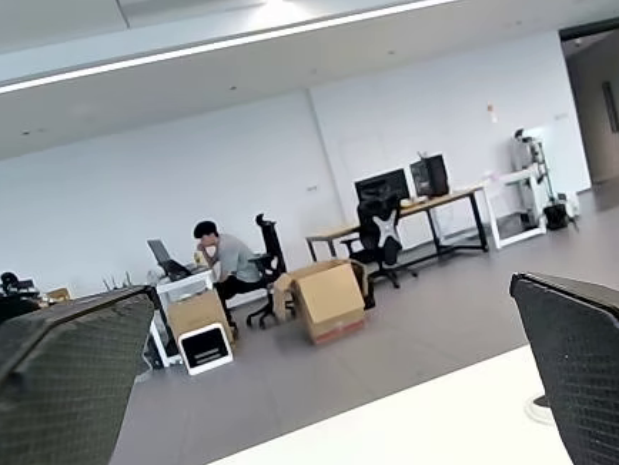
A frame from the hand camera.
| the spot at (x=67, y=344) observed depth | 6.9 cm |
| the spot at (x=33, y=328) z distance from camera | 6.7 cm |
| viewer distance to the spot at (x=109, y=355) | 7.7 cm |
